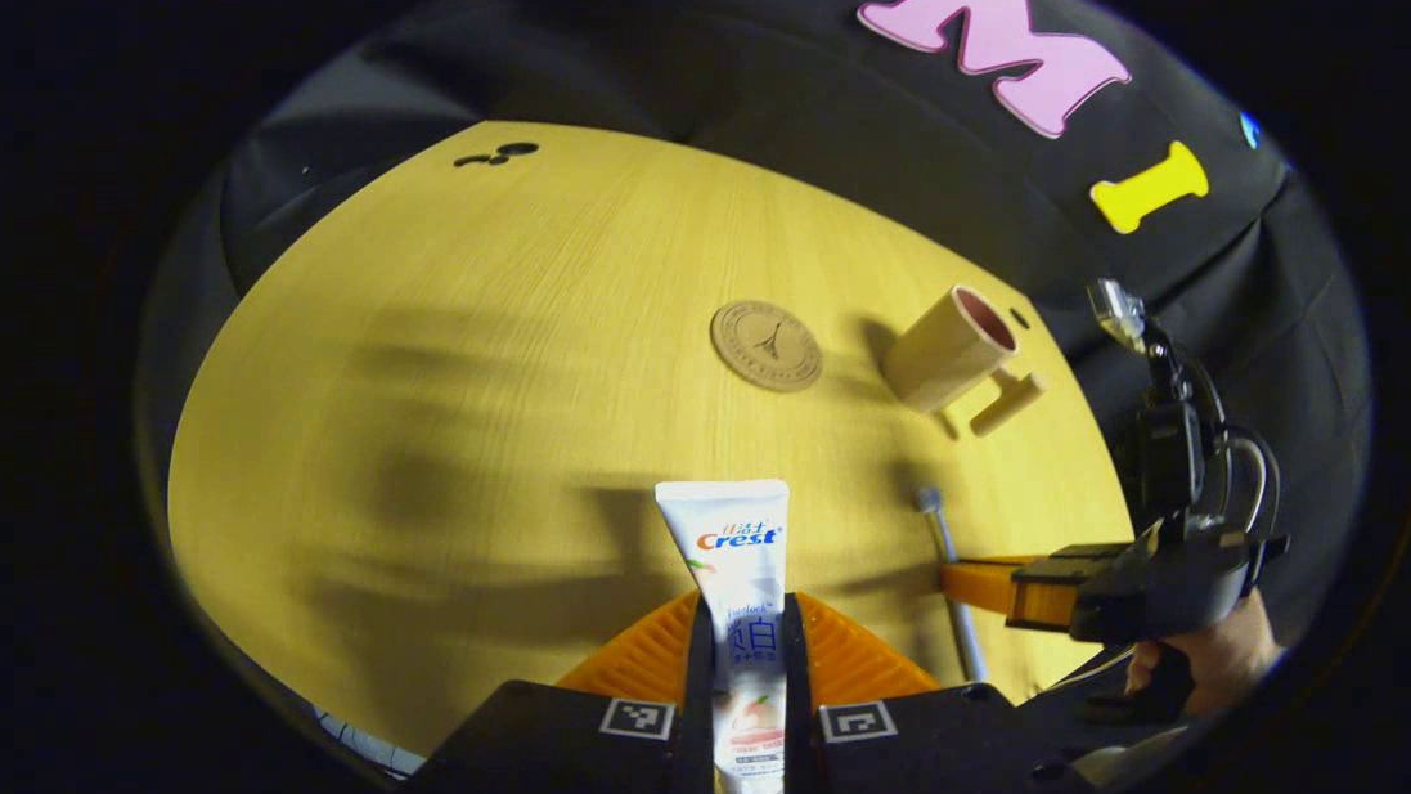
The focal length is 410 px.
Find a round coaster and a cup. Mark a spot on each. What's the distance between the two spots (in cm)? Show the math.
Round coaster: at (763, 340), depth ≈ 31.3 cm
Cup: at (957, 346), depth ≈ 28.3 cm
Offset in the image plane ≈ 14.8 cm
Depth offset = 31.3 - 28.3 = 3.0 cm
Distance = √(offset in the image plane² + depth offset²) = √(14.8² + 3.0²) = 15.1 cm
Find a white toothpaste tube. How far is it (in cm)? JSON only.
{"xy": [729, 516], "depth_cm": 11.1}
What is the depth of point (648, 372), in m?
0.259
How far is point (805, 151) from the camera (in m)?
0.468
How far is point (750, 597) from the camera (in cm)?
12.2
